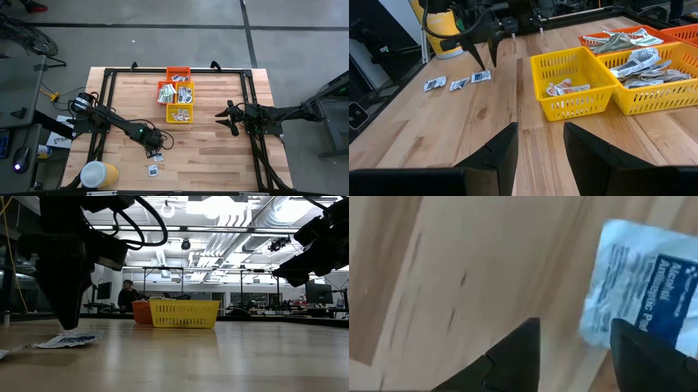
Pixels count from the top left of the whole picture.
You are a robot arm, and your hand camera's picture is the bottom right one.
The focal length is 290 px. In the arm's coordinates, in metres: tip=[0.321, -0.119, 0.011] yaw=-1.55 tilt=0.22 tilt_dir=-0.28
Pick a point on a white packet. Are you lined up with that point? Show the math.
White packet: pixel (655, 290)
Going straight down, the gripper lands at: (572, 326)
Offset right in the picture: about 0.033 m
Offset up in the picture: about 0.015 m
Picture right, in the arm's axes = (cos(yaw), sin(yaw)) = (cos(-1.55), sin(-1.55)) = (0.021, -1.000)
Picture up, in the arm's axes = (-sin(yaw), cos(yaw)) = (1.000, 0.021)
Move = offset right * picture right + offset up * picture up = 0.033 * (0.021, -1.000) + 0.015 * (1.000, 0.021) = (0.016, -0.033) m
Goal = tip + move = (0.321, -0.119) + (0.016, -0.033) = (0.337, -0.152) m
Length of the move = sqrt(0.016^2 + (-0.033)^2) = 0.037 m
Lined up (within 0.02 m)? 0.037 >= 0.02, so no
